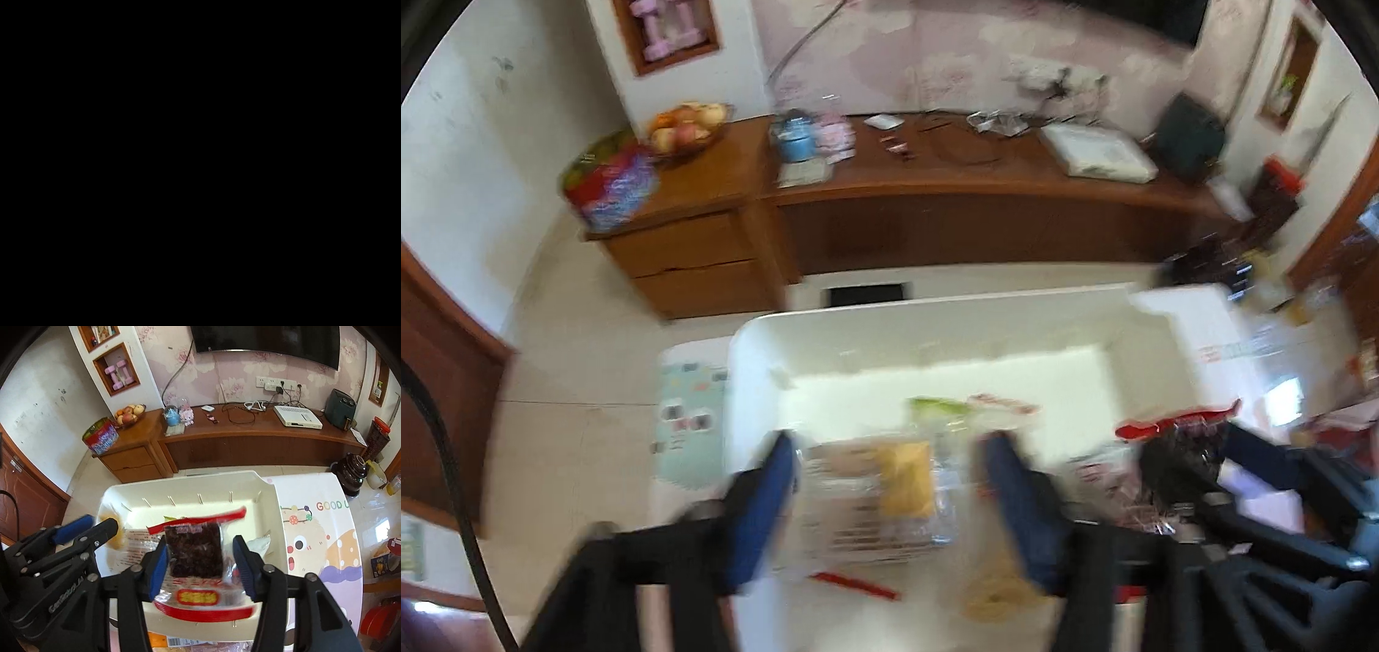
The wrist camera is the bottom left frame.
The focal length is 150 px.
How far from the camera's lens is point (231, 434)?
2.839 feet

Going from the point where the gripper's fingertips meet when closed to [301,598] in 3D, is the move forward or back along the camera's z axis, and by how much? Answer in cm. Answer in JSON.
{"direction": "back", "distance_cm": 7.3}

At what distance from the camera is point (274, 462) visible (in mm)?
1075

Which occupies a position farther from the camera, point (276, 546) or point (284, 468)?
point (284, 468)

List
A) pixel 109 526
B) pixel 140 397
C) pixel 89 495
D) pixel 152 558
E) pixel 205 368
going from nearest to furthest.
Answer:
pixel 152 558
pixel 109 526
pixel 205 368
pixel 140 397
pixel 89 495

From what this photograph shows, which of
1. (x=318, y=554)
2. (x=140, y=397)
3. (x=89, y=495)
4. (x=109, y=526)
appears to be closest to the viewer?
(x=109, y=526)

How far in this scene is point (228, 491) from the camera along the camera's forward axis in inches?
10.83

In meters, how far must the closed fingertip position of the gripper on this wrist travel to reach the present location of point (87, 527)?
0.142

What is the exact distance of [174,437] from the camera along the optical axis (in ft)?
3.040

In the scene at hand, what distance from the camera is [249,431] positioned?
0.835 m

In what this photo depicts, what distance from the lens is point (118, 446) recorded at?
2.690ft

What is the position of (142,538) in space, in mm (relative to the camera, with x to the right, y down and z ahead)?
(-99, 66, 239)

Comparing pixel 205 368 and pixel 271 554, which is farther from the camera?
pixel 205 368

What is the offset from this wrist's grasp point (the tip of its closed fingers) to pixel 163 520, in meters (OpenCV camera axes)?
(-0.079, 0.008, 0.182)

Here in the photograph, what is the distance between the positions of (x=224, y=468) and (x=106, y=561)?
1064 mm

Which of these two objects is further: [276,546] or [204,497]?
[204,497]

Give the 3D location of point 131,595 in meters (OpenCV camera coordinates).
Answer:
(-0.033, 0.045, 0.056)

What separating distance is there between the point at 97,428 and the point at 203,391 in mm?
843

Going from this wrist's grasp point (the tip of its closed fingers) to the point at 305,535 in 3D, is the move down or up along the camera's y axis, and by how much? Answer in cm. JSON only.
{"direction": "down", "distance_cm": 3.5}

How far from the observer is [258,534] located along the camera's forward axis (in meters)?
0.259

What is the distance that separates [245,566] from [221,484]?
183 mm

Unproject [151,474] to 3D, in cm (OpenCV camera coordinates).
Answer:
(-36.4, -17.9, 107.4)

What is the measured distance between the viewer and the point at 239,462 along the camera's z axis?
1.112 meters

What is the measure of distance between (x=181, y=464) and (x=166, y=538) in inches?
44.08

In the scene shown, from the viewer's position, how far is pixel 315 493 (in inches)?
10.79

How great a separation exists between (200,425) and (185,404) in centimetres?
21.7

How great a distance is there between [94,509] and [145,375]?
1.271 meters
